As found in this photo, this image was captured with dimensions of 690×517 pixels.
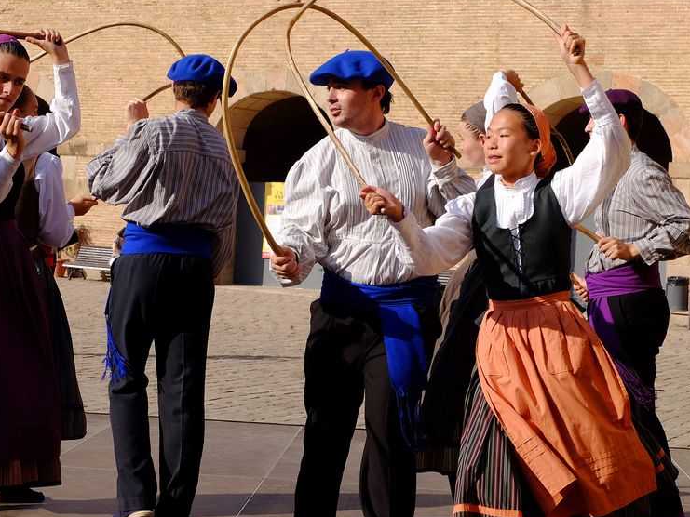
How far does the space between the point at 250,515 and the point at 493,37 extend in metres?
13.8

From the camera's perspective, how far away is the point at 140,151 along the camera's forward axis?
4.55m

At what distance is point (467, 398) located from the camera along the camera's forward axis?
377 centimetres

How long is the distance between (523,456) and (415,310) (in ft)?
2.60

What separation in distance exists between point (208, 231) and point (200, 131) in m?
0.41

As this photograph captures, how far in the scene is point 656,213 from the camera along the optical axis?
196 inches

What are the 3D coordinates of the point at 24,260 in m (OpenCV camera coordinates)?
(-1.14, 0.01, 4.07)

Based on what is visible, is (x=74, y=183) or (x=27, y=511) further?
(x=74, y=183)

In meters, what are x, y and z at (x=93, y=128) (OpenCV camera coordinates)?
(-4.34, -2.24, 19.86)

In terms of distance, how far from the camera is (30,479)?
153 inches

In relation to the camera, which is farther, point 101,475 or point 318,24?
point 318,24

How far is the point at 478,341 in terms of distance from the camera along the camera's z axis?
3.82 m

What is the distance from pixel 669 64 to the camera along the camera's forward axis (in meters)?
16.8

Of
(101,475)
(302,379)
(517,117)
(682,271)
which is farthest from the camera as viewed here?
(682,271)

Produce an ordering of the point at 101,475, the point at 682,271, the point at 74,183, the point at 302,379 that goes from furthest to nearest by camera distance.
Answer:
1. the point at 74,183
2. the point at 682,271
3. the point at 302,379
4. the point at 101,475

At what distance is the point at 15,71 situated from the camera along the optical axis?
4095 mm

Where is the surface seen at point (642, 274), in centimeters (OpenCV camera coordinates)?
(128, 7, 503)

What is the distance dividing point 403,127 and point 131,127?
1.13 m

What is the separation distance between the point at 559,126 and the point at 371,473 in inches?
663

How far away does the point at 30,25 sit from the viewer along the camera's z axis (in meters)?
20.0

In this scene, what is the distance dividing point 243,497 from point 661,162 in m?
19.9

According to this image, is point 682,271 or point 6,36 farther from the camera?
point 682,271

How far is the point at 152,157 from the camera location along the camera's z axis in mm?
4541
